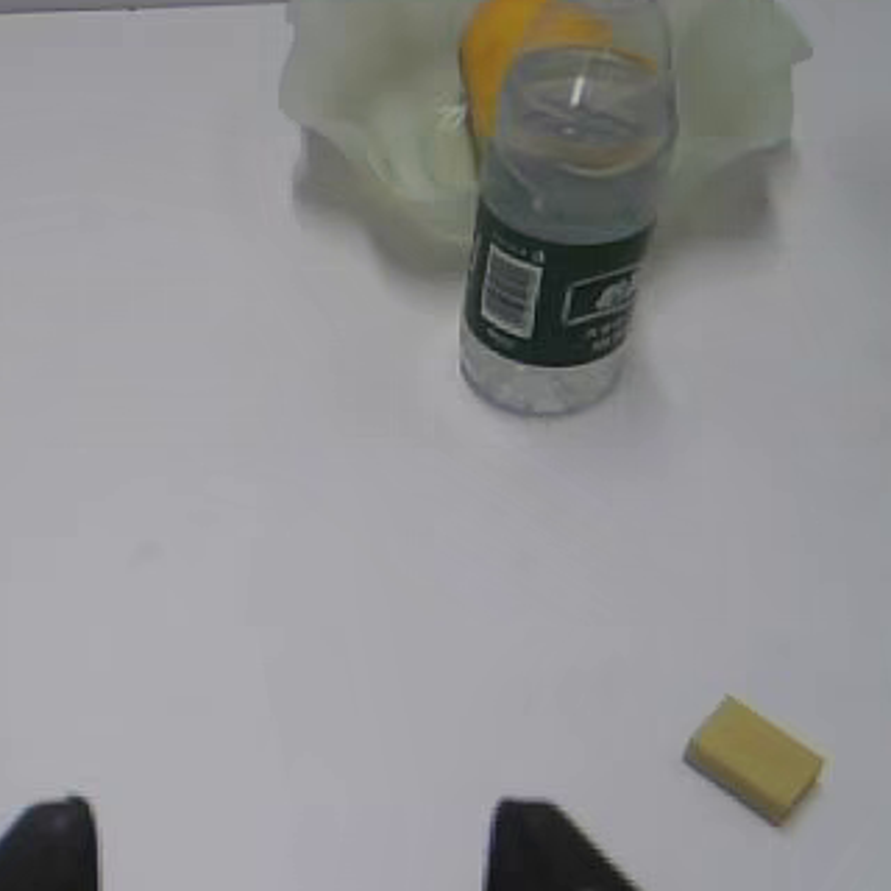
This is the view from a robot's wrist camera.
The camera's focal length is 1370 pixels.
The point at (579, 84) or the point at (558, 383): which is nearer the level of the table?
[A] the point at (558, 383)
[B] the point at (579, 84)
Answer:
A
